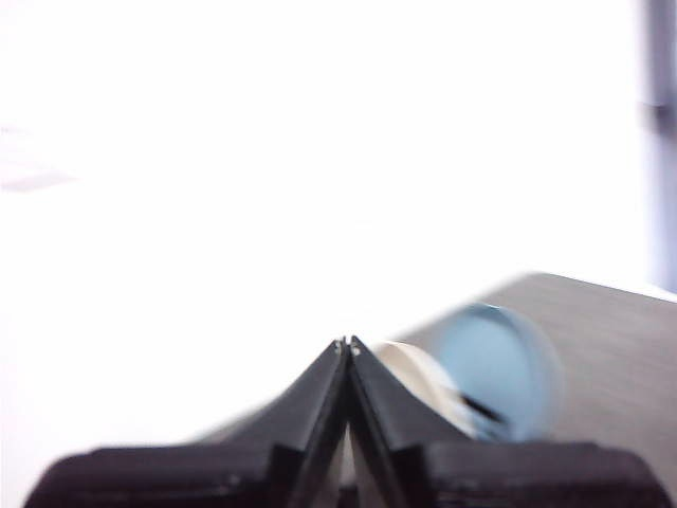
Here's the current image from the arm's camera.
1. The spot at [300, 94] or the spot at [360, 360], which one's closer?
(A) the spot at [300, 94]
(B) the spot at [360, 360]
(B)
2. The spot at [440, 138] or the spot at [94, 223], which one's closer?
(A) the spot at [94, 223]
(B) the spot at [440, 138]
(A)
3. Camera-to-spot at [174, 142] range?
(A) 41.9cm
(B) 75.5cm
(B)
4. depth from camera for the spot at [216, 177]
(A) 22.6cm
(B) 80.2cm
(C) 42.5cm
(B)
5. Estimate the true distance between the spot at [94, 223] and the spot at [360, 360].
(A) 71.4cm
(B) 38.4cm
(A)
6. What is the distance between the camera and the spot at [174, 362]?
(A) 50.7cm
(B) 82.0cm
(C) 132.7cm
(B)
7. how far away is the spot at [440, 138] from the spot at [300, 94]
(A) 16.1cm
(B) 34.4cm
(B)
